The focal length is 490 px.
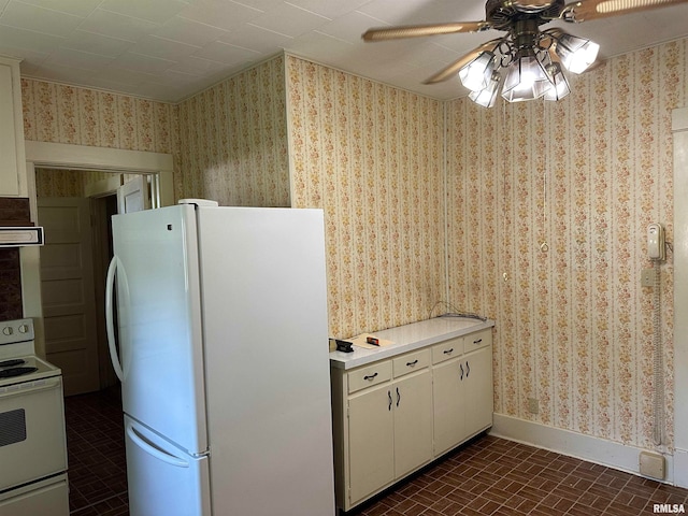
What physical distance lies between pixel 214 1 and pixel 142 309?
4.73 feet

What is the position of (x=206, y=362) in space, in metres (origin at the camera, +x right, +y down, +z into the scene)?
(-0.57, 0.44, 2.04)

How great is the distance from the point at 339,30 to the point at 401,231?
1.53 metres

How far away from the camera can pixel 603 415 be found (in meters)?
3.23

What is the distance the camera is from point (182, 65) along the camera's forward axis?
9.61 feet

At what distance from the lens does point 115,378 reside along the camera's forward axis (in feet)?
17.0

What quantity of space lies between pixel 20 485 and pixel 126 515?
66 centimetres

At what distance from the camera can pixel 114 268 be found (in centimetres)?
256

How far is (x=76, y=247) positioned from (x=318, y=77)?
3.36 m

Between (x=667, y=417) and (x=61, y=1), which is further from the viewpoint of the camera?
(x=667, y=417)

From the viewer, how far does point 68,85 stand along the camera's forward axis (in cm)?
320

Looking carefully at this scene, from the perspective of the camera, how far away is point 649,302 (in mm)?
3004

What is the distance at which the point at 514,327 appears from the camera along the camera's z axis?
3645 mm

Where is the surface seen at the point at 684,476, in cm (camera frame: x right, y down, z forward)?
(201, 129, 289)

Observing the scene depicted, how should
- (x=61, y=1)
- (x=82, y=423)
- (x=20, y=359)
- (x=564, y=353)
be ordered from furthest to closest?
(x=82, y=423) > (x=564, y=353) > (x=20, y=359) > (x=61, y=1)

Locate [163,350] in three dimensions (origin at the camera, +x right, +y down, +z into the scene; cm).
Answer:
(-80, 41, 219)

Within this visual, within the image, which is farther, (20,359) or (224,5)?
(20,359)

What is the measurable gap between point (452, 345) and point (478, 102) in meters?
1.84

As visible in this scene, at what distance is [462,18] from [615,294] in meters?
1.96

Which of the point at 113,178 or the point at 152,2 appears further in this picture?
the point at 113,178

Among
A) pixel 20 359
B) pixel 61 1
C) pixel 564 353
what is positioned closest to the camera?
pixel 61 1

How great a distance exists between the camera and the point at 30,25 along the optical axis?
233 cm

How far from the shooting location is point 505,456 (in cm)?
341
